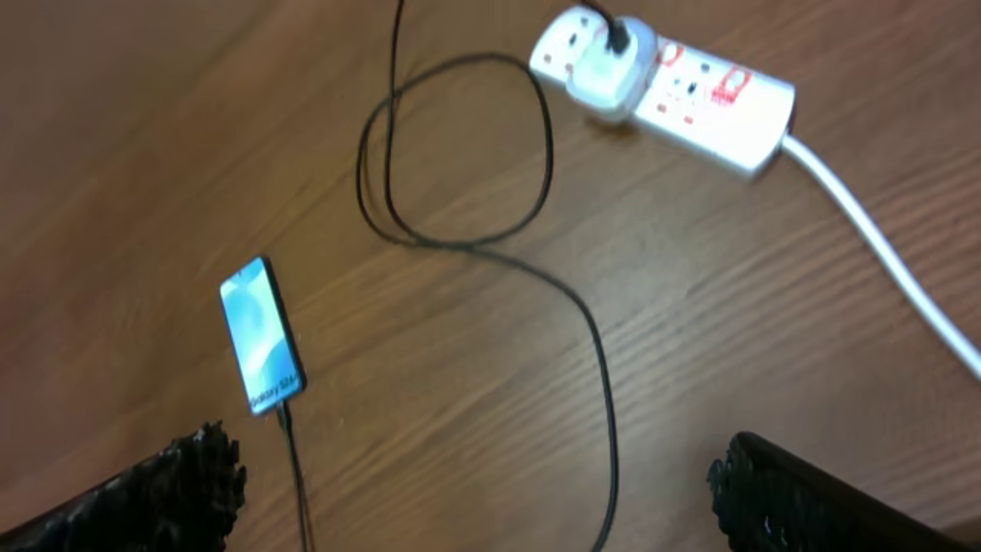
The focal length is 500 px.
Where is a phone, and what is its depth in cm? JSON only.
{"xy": [264, 345], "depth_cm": 52.2}
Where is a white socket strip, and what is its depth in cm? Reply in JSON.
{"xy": [716, 106], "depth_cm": 35.2}
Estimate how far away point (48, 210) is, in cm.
75.8
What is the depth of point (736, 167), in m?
0.35
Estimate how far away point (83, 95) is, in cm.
74.3
